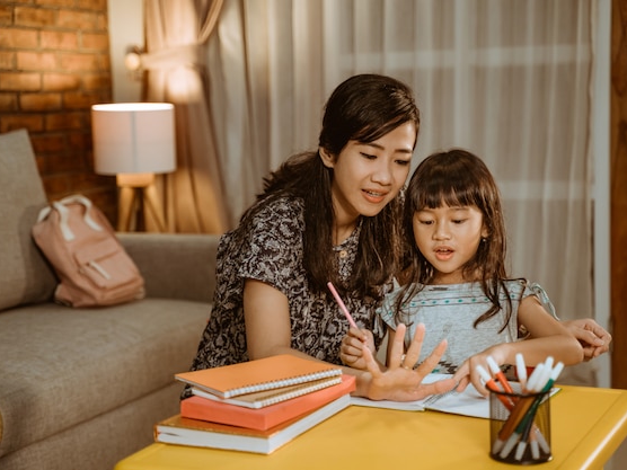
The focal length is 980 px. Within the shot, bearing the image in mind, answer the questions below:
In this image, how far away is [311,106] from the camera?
390 centimetres

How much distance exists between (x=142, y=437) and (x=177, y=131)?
169 centimetres

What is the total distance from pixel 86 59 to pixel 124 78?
229mm

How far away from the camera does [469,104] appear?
3.66 metres

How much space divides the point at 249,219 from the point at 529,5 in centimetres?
196

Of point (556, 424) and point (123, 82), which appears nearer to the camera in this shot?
point (556, 424)

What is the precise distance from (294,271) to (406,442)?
2.00ft

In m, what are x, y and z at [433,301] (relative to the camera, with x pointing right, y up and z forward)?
(0.23, -0.13, 1.91)

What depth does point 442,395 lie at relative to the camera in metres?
1.63

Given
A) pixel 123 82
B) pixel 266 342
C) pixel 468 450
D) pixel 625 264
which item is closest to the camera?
pixel 468 450

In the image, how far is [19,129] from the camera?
3.65 m

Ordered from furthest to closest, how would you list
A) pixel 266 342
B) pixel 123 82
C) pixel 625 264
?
pixel 123 82 → pixel 625 264 → pixel 266 342

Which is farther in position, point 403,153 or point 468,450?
point 403,153

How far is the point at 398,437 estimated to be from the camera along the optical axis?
4.71ft

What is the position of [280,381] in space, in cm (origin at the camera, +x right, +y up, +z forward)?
(-5, -22, 144)

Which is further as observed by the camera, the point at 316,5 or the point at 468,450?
the point at 316,5

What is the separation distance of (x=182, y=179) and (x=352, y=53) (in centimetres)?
92

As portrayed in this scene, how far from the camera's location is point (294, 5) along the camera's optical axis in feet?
12.8

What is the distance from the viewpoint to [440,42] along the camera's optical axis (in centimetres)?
368

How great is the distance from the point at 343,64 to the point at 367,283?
6.62 ft

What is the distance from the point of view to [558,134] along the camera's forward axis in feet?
11.6

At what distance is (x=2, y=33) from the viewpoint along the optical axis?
357 centimetres

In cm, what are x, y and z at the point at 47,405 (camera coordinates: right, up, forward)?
(-66, -42, 242)
